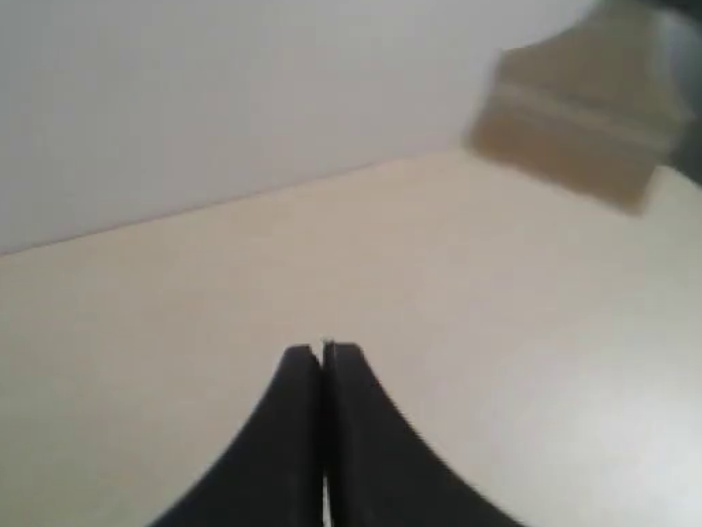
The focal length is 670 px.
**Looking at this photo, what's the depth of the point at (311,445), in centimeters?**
8.6 centimetres.

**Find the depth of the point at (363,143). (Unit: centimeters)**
65.8 centimetres.

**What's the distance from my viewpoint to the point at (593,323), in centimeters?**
64.6 centimetres.

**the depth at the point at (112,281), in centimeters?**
49.7 centimetres.

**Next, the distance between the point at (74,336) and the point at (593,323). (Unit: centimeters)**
45.3 centimetres.

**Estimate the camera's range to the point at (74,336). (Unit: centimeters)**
45.4 centimetres.

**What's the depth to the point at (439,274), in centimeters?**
62.6 centimetres.

